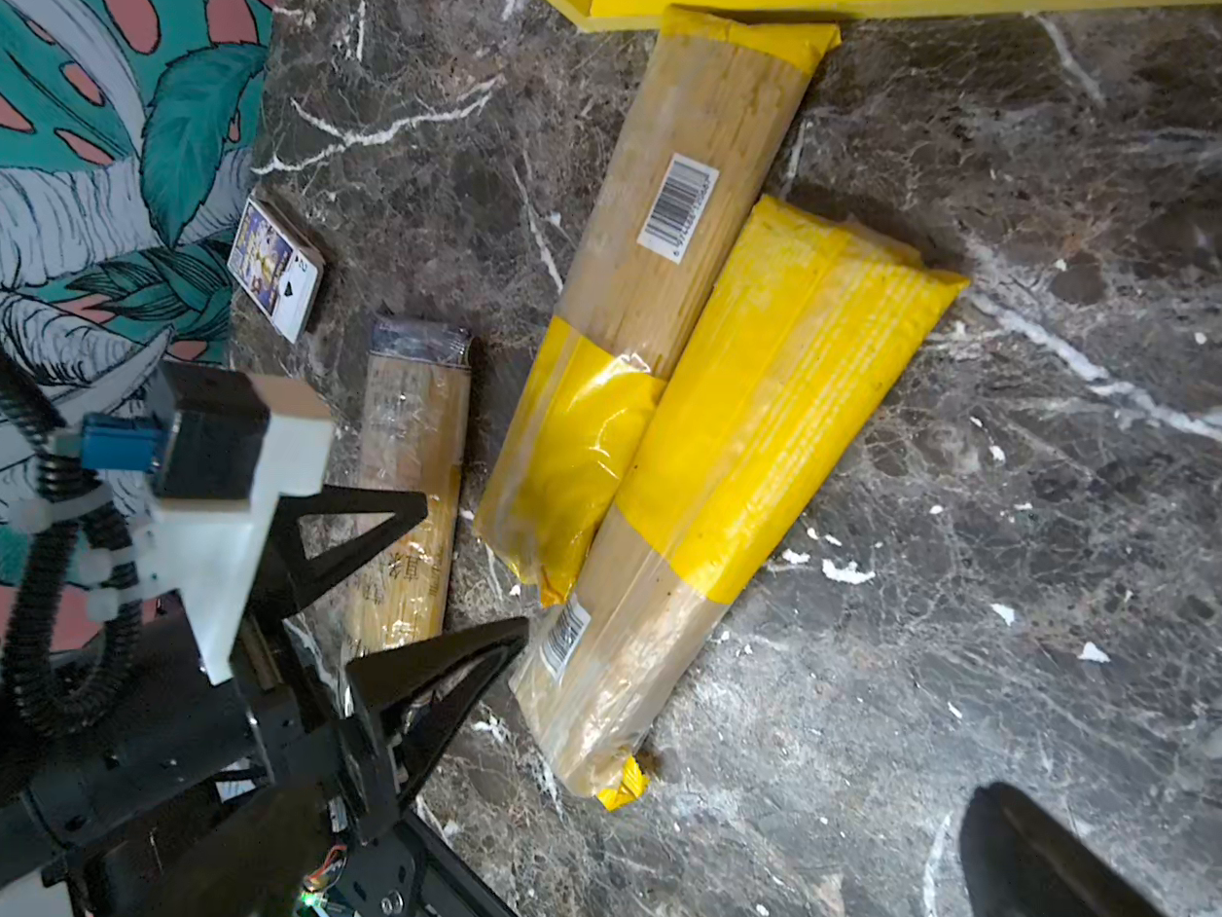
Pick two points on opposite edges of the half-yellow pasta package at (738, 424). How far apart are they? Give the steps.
Real size ≈ 25.8 cm
Endpoints: (532, 728), (870, 232)
Apparent size = √((870 - 532)² + (728 - 232)²) = 600 px
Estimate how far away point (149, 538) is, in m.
0.199
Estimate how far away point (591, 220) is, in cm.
31.9
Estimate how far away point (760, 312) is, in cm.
26.3
